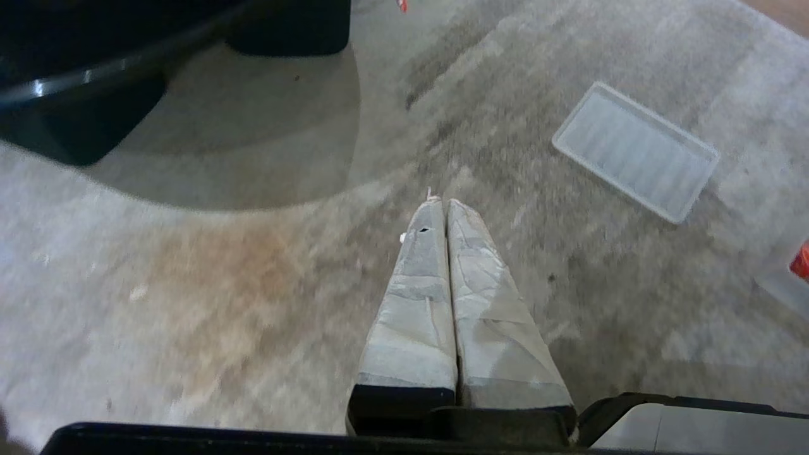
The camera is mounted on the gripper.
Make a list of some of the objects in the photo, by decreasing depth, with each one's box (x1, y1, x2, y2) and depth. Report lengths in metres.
1. clear plastic tray: [552, 82, 719, 224], 0.754 m
2. red object: [790, 241, 809, 280], 0.654 m

